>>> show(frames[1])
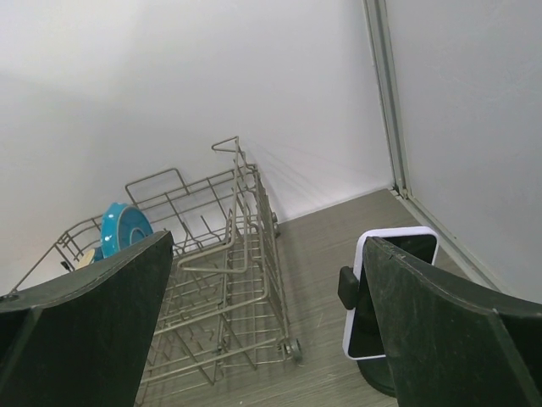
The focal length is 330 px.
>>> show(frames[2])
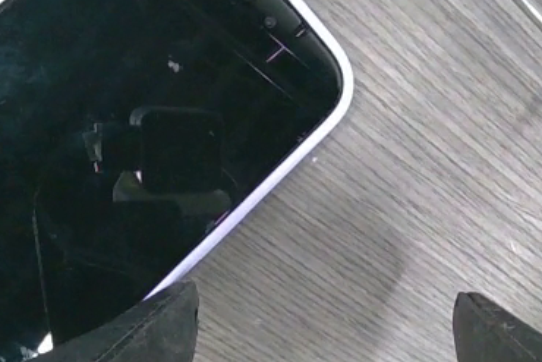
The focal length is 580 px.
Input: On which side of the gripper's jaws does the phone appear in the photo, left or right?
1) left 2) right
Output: 1)
